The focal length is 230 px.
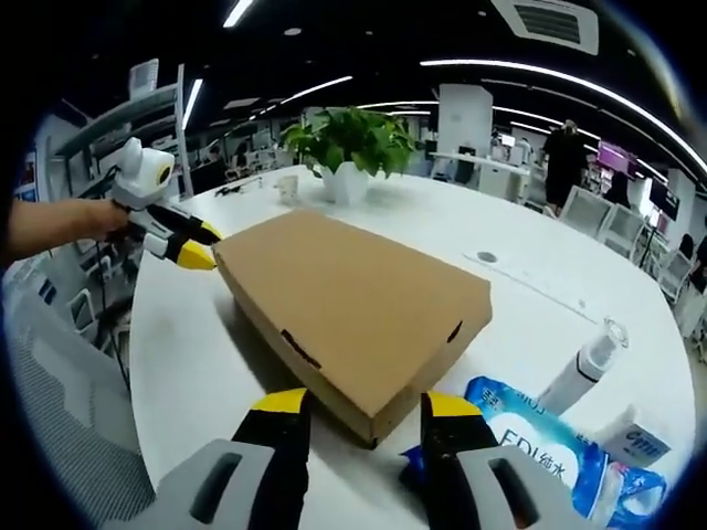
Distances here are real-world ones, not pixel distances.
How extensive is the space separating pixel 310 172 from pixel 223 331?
121.5 centimetres

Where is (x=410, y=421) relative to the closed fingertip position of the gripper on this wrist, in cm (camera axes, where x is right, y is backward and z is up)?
(2.8, -4.7, -6.4)

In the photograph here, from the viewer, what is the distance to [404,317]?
13.8cm

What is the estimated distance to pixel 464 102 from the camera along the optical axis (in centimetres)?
380.5

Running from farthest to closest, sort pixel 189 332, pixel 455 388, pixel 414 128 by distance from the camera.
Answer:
pixel 414 128
pixel 189 332
pixel 455 388

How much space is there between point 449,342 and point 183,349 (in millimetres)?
306

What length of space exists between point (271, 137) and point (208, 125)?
6.068 ft

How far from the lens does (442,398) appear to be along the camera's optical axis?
9.4 centimetres

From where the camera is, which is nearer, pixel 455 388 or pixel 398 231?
pixel 455 388

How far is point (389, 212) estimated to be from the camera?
1.959 ft

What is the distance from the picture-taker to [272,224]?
0.910 feet

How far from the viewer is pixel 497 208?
27.18 inches

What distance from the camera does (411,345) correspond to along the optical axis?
4.80 inches

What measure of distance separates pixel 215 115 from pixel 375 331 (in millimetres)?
6903

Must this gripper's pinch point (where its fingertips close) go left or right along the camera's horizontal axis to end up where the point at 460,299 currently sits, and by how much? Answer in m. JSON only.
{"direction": "right", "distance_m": 0.053}

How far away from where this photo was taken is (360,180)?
2.115ft

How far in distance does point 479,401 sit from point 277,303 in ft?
0.561

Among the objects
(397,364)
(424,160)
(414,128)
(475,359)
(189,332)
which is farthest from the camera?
(414,128)

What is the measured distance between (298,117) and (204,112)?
2.637 m

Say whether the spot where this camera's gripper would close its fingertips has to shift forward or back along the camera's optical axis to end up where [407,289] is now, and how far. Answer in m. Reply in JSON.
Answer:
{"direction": "forward", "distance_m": 0.032}

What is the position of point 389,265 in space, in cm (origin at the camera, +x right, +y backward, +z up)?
(2.0, -18.7, 1.4)

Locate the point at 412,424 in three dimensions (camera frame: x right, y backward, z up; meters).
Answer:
(0.041, -0.173, -0.122)

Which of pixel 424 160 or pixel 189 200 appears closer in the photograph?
pixel 189 200

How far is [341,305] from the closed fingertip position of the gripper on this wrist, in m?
0.054

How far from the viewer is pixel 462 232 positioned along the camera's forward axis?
1.624ft

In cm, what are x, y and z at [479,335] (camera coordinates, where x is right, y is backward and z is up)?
(13.9, -25.3, -6.3)

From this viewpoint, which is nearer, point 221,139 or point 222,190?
point 222,190
